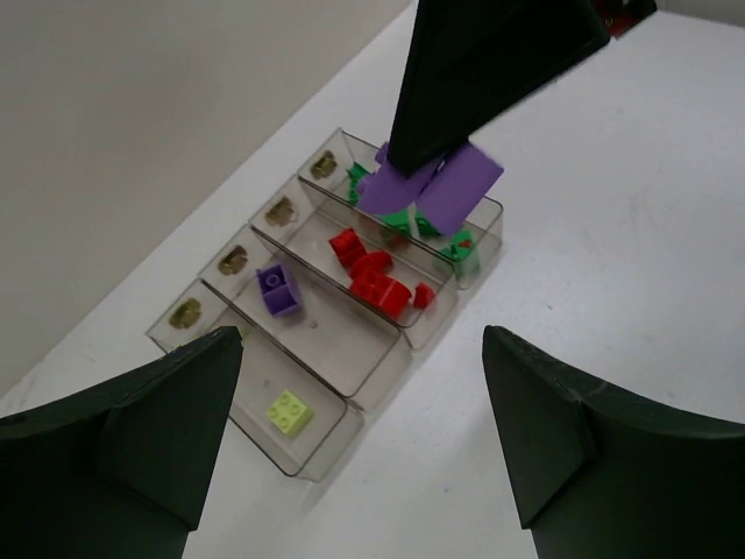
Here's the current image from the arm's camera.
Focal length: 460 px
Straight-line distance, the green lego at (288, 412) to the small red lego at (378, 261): 0.179 m.
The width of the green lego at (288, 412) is 0.037 m.
